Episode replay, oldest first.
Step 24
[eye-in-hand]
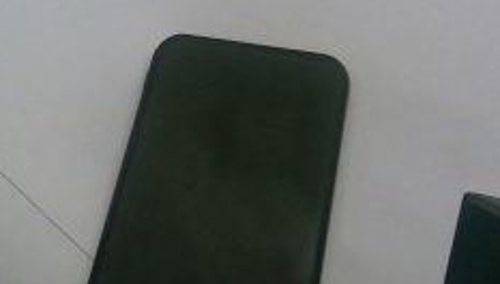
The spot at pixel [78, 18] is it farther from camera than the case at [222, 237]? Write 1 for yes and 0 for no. 1
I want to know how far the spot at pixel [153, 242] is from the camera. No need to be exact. about 16 centimetres
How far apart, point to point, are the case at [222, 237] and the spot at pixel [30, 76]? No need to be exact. about 11 centimetres
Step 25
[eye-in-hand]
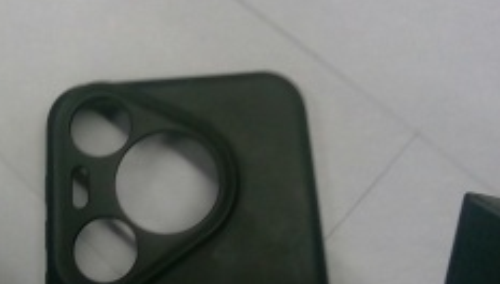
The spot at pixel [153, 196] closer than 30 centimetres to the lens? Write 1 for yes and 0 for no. 1
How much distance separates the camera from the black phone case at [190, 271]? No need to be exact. about 13 centimetres
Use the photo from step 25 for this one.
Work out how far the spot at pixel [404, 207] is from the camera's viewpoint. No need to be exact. about 15 centimetres
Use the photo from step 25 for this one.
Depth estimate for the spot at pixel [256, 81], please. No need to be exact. about 15 centimetres
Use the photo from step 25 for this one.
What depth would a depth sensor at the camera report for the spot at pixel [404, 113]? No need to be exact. about 16 centimetres
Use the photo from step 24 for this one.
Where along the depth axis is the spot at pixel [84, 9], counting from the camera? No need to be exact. about 21 centimetres
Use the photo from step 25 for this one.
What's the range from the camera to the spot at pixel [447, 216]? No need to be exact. about 15 centimetres
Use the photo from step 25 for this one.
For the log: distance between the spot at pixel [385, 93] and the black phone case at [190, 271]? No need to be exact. about 8 centimetres
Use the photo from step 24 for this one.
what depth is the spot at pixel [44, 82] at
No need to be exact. about 19 centimetres
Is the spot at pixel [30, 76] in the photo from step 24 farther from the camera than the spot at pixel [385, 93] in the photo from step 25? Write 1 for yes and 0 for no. 1
